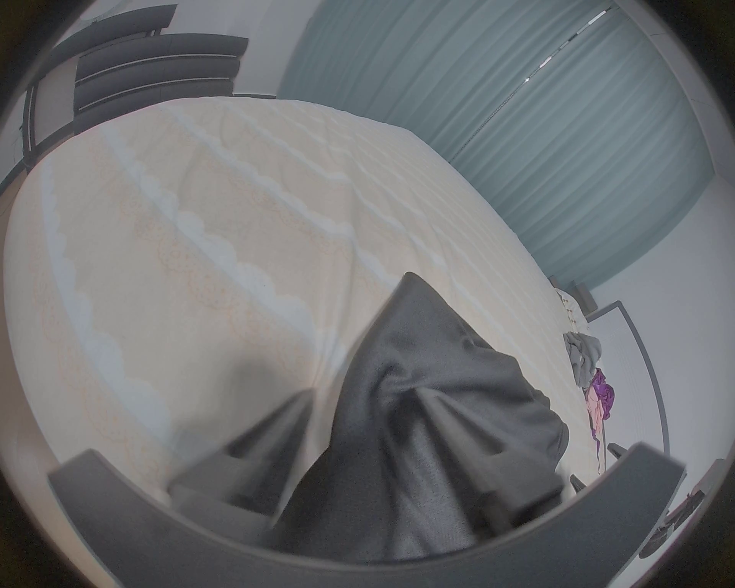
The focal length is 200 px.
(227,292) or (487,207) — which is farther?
(487,207)

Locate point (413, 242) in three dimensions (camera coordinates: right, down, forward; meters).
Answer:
(0.050, -0.056, 0.208)

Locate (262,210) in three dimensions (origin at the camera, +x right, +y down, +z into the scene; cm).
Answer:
(-7.4, -6.0, 12.6)

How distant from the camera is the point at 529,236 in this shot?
4.141 feet

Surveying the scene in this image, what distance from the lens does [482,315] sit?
8.72 inches

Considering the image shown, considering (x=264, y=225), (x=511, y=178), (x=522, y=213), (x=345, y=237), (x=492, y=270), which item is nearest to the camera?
(x=264, y=225)

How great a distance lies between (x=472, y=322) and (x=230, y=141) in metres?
0.315

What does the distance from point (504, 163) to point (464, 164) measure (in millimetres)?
288

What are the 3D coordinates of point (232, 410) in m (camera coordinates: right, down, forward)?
(-0.057, 0.049, 0.066)

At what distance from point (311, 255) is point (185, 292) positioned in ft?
0.255

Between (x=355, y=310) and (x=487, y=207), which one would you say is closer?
(x=355, y=310)

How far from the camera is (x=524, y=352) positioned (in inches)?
9.80

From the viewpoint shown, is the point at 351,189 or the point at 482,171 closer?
the point at 351,189

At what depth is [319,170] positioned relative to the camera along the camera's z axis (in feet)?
0.624

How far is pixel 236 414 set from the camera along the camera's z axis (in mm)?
66

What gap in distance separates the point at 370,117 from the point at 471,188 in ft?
3.159

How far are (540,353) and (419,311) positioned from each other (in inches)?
13.34

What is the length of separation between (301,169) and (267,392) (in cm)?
19.8

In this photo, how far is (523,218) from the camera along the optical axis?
1206 mm

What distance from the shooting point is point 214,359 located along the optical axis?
2.84 inches

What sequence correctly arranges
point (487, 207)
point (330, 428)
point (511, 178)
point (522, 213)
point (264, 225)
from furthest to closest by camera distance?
point (522, 213), point (511, 178), point (487, 207), point (264, 225), point (330, 428)

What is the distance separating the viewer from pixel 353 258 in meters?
0.148

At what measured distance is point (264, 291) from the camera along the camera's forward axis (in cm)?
10.0
